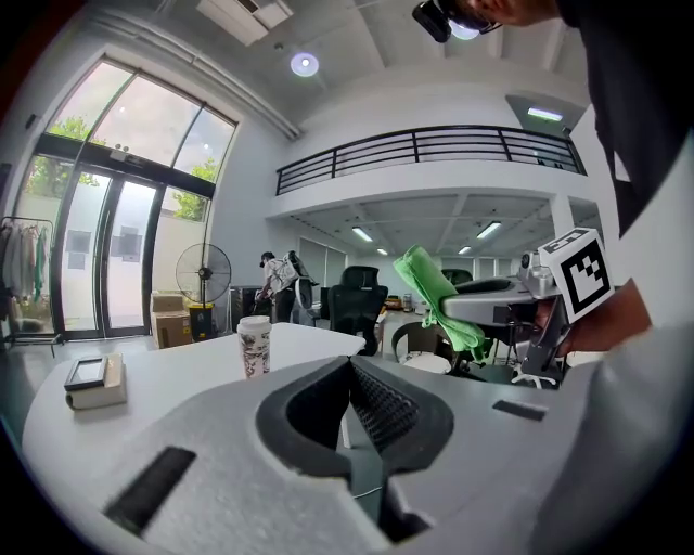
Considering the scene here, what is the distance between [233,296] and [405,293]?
216.38 inches

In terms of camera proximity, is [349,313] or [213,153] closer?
[349,313]

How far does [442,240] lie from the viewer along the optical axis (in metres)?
4.41

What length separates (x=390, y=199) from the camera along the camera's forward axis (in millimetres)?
2889

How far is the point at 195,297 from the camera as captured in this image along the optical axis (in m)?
1.98

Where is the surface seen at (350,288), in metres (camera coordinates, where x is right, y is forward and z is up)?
(0.026, 1.179, -0.098)

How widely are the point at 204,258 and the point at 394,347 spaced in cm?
278.7

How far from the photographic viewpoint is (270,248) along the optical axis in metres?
3.60

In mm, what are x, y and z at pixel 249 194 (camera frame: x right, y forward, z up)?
(-2058, 2967, 1717)

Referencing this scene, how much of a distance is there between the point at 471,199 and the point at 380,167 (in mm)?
1731

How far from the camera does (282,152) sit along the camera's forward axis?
353.5 cm

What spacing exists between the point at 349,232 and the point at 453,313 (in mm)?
5183

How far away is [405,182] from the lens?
2097mm

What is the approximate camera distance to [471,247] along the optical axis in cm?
488.8

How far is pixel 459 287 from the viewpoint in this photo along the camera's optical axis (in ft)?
0.64

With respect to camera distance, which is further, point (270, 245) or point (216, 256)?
point (270, 245)

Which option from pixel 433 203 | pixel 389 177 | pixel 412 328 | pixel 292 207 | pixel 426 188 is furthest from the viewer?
pixel 292 207

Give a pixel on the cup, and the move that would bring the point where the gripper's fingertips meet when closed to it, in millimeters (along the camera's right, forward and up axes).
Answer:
(254, 346), offset (-238, 246, -123)
